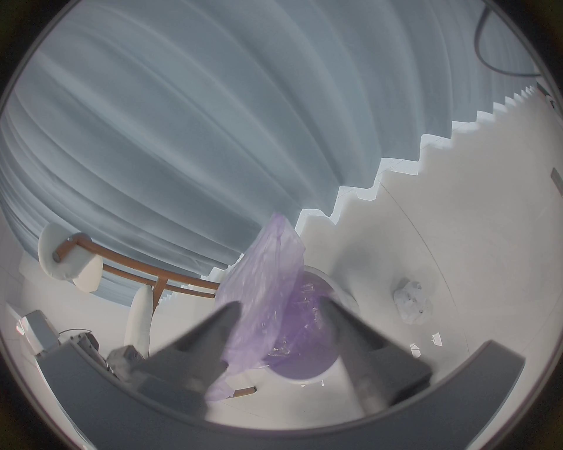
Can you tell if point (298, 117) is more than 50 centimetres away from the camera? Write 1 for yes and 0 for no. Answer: 0
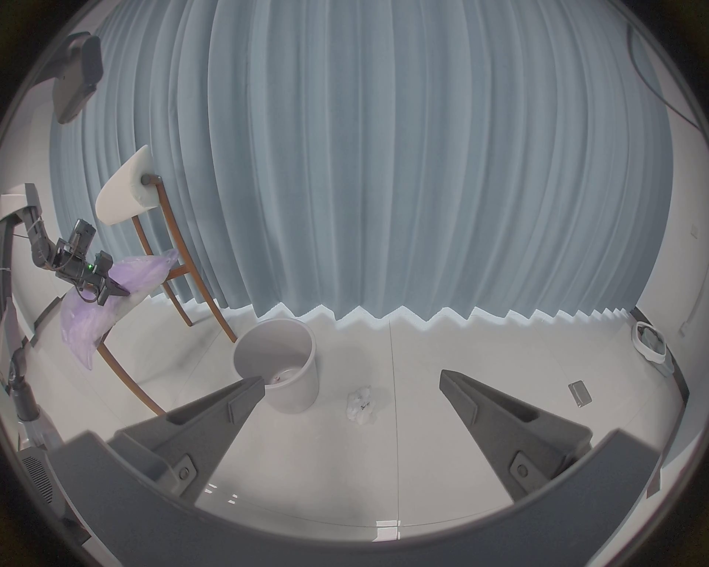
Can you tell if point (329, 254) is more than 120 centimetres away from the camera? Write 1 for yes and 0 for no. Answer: 0
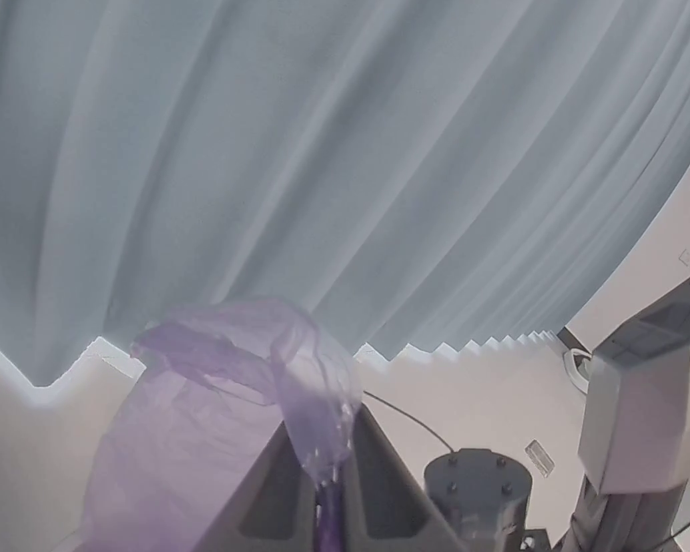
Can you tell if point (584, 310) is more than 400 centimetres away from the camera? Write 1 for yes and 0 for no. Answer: 0
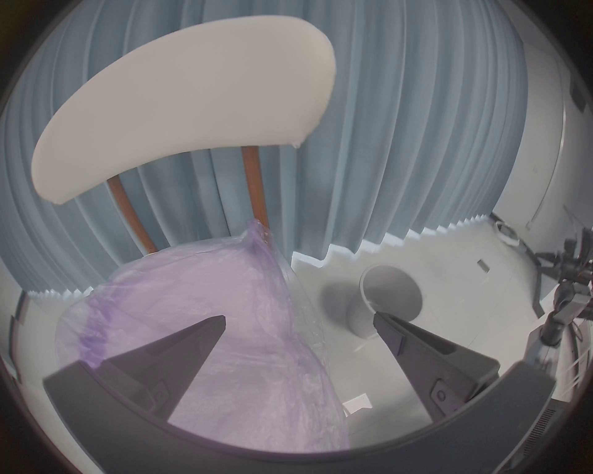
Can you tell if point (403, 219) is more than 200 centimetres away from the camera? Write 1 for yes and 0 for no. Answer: 0
